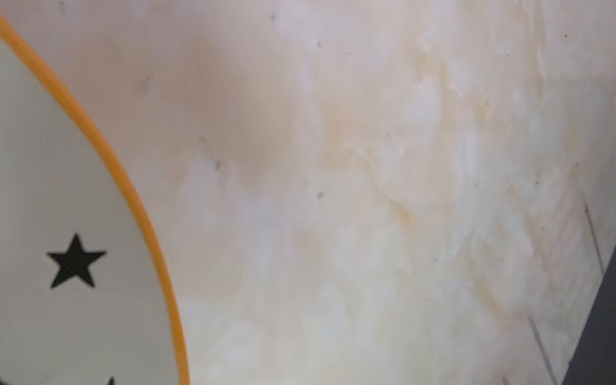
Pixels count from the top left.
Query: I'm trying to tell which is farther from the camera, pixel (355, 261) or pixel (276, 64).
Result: Pixel (355, 261) is the more distant one.
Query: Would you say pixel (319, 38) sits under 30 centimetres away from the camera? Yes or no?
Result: yes
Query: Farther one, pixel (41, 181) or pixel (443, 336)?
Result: Pixel (443, 336) is the more distant one.
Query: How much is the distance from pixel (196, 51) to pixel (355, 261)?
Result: Roughly 10.2 centimetres in a straight line.
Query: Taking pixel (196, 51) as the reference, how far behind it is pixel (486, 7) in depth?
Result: Close to 11.6 centimetres.
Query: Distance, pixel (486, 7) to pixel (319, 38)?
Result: Around 11.6 centimetres, point to point.
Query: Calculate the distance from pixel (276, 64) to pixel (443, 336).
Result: It's about 15.6 centimetres.
